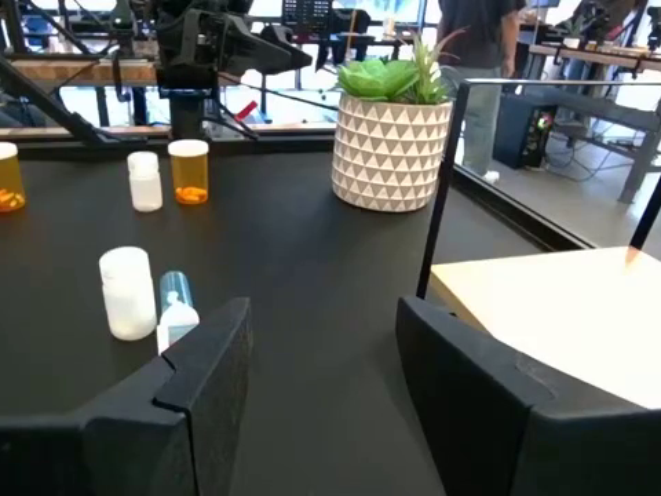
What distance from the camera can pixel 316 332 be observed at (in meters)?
0.338

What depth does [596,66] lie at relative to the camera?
2.759 m

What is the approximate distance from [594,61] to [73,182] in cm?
279.7

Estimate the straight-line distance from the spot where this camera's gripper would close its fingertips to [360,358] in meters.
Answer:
0.216

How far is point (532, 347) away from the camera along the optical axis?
274 millimetres

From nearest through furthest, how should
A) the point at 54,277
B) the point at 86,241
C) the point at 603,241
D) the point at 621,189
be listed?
the point at 54,277 < the point at 86,241 < the point at 603,241 < the point at 621,189

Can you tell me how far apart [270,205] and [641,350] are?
375 millimetres

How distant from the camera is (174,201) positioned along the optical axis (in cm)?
52.1

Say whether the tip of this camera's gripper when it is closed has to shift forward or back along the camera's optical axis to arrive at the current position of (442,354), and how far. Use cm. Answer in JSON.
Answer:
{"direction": "back", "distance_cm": 2.6}

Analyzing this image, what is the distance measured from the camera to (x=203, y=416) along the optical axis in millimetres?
64

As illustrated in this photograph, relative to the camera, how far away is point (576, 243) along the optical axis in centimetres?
46.9

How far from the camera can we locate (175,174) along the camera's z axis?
509 mm

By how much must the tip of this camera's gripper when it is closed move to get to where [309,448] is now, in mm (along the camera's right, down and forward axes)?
(-13, 94, 139)

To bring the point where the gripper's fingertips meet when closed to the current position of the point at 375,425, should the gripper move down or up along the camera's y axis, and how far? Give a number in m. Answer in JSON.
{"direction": "down", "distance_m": 0.087}

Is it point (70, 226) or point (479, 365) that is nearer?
point (479, 365)

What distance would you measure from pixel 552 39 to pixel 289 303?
3.236 m

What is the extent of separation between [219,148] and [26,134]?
298 mm

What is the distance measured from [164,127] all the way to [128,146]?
87mm

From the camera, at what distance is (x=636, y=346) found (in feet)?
0.932

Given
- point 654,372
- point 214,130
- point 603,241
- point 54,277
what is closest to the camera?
point 654,372

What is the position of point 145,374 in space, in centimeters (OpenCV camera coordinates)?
(-2.8, 1.9, 6.6)

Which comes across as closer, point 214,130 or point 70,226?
point 70,226

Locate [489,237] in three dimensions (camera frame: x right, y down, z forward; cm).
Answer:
(17.2, -1.1, 50.3)

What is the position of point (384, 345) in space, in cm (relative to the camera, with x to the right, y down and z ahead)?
(3.9, 7.1, 33.3)

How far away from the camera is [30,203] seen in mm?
486

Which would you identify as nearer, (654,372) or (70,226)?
(654,372)

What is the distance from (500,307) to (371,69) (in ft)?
1.066
